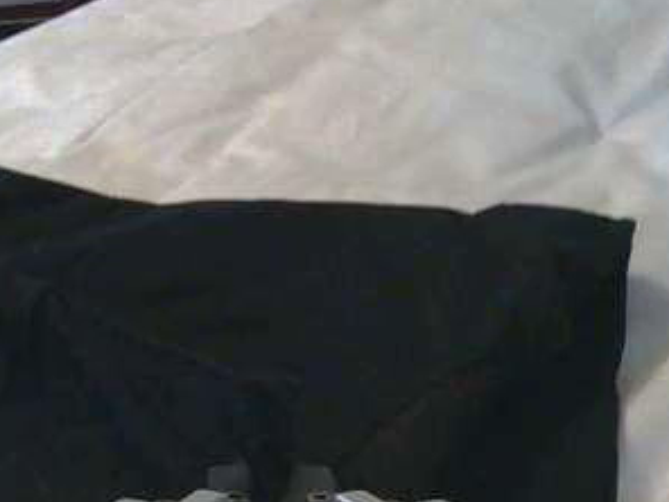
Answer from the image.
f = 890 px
Query: please estimate depth for the shirt at 73,340
Options: 11.9 in | 2.6 in | 5.6 in | 25.3 in
Result: 11.9 in
Query: How far back from the lens is pixel 520,356?
Options: 17.4 in | 11.8 in
Result: 11.8 in
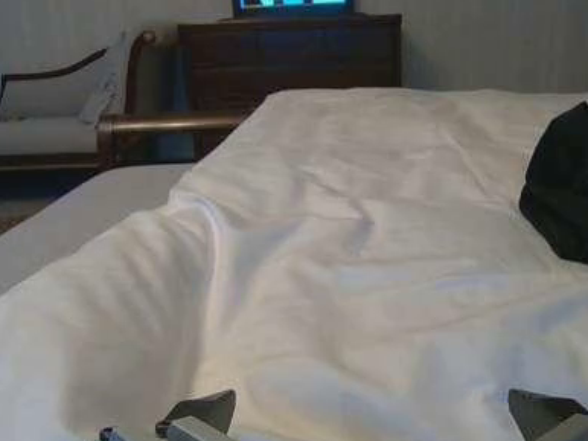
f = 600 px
Query: please estimate depth for pixel 431,260
Options: 30.6 in | 18.1 in
Result: 18.1 in
Query: How far back from the lens is pixel 267,194?
Options: 3.3 in | 6.7 in | 27.1 in | 13.4 in
Result: 27.1 in
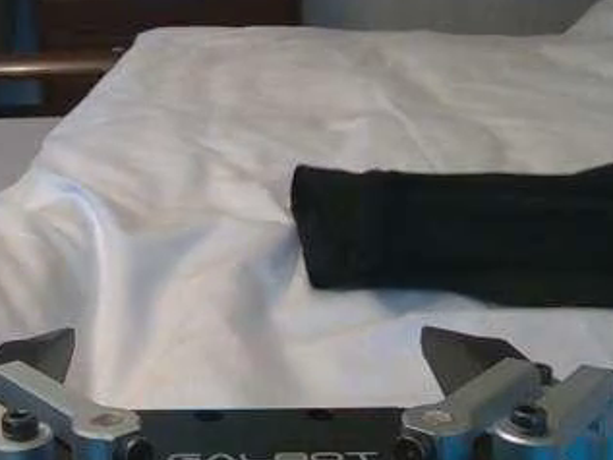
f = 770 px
Query: please estimate depth for pixel 126,196
Options: 12.9 in | 6.9 in | 24.1 in
Result: 24.1 in
Query: How far back from the lens is pixel 151,279?
Options: 5.6 in | 10.3 in | 19.1 in | 3.0 in
Result: 19.1 in
